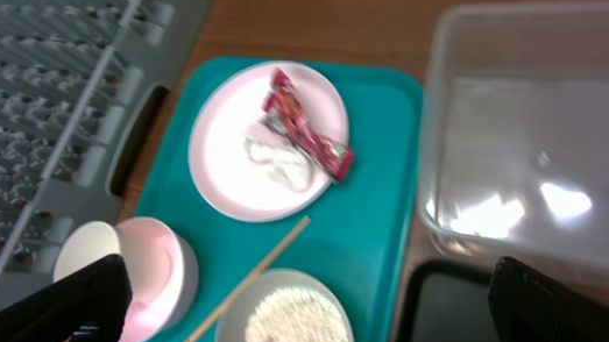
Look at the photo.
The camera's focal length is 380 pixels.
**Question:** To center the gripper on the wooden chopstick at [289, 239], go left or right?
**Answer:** Should be left.

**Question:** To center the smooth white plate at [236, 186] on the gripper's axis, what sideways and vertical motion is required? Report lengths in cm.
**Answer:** It's 8.0 cm to the left and 15.1 cm down in the gripper's frame.

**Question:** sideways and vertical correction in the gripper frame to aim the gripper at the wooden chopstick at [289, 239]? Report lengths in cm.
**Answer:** The in-plane displacement from the gripper axis to the wooden chopstick at [289, 239] amounts to 2.0 cm to the left and 17.8 cm down.

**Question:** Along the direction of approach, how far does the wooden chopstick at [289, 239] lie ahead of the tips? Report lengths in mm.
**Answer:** It's 230 mm.

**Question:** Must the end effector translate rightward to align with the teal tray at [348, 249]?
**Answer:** yes

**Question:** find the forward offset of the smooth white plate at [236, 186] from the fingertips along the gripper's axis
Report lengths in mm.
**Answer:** About 284 mm, forward only.

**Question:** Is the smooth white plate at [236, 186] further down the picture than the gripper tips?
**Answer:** No.

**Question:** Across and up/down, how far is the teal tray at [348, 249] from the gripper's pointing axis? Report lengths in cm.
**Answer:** To center the teal tray at [348, 249] on the tool axis, the gripper moves 3.8 cm to the right and 17.6 cm down.

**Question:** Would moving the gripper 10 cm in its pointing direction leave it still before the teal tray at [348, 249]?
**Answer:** yes

